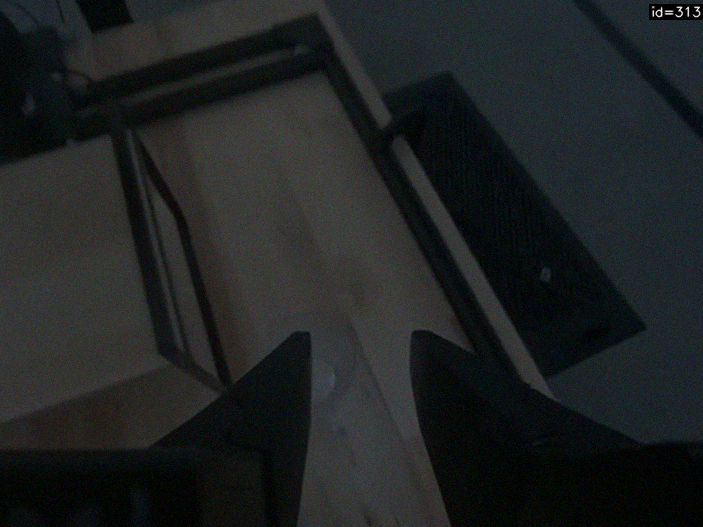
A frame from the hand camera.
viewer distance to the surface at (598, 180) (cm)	157.9
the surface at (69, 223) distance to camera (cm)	32.5
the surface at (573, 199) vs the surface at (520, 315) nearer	surface at (520, 315)
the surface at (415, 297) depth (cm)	47.1
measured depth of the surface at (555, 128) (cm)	166.5
